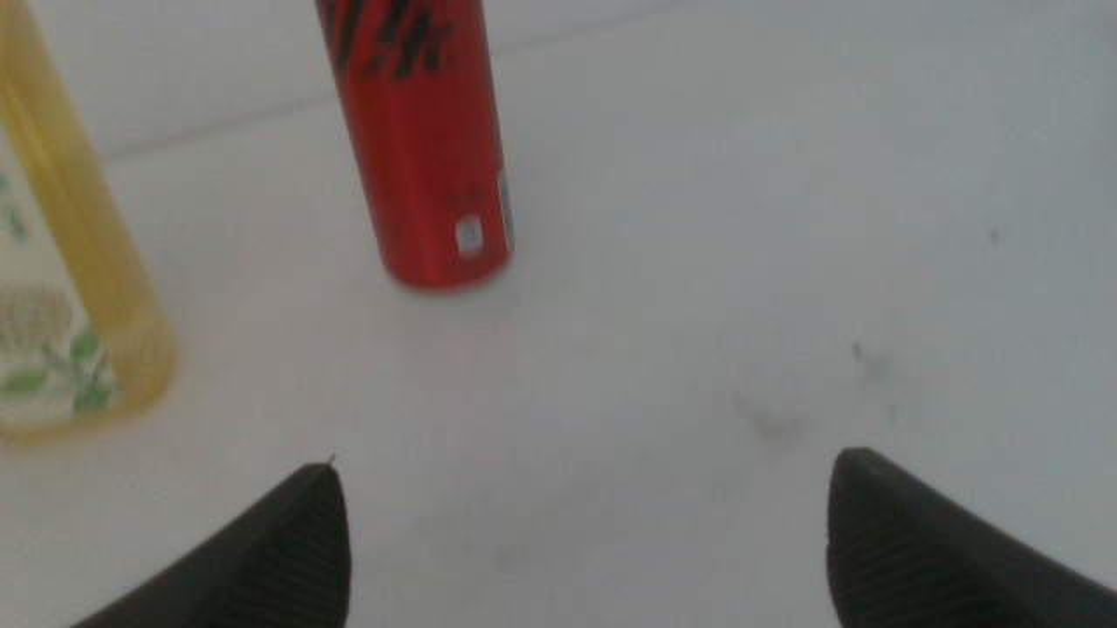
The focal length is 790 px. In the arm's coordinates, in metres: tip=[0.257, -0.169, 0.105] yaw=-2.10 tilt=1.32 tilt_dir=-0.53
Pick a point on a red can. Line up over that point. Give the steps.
Red can: at (419, 142)
Spot straight below the gripper: below the picture
Offset right in the picture: about -0.050 m
Offset up in the picture: about 0.173 m
Picture right, in the arm's axes = (cos(yaw), sin(yaw)) = (cos(-2.10), sin(-2.10)) = (-0.505, -0.863)
Picture up, in the arm's axes = (-sin(yaw), cos(yaw)) = (0.863, -0.505)
Move = offset right * picture right + offset up * picture up = -0.050 * (-0.505, -0.863) + 0.173 * (0.863, -0.505) = (0.175, -0.044) m
Goal = tip + move = (0.257, -0.169) + (0.175, -0.044) = (0.432, -0.213) m
Length of the move = sqrt(0.175^2 + (-0.044)^2) = 0.180 m
Lined up to begin with (within 0.02 m)? 0.180 >= 0.02, so no
